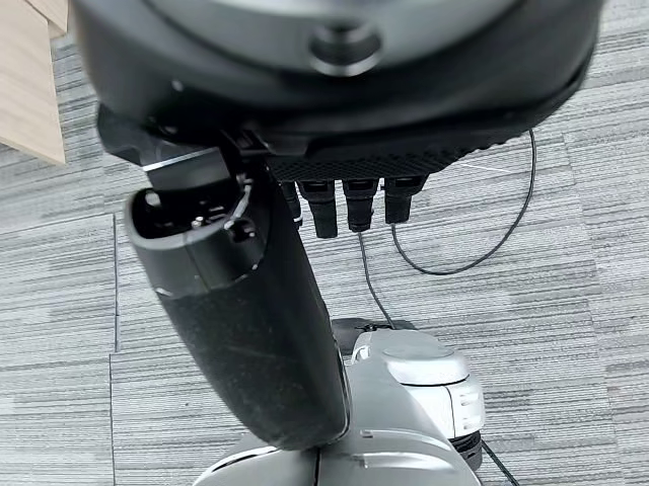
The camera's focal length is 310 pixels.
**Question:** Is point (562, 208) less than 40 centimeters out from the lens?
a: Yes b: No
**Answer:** b

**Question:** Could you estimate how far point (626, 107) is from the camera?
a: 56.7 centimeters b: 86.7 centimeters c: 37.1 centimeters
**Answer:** a

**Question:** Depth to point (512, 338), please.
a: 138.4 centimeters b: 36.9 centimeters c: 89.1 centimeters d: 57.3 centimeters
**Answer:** d

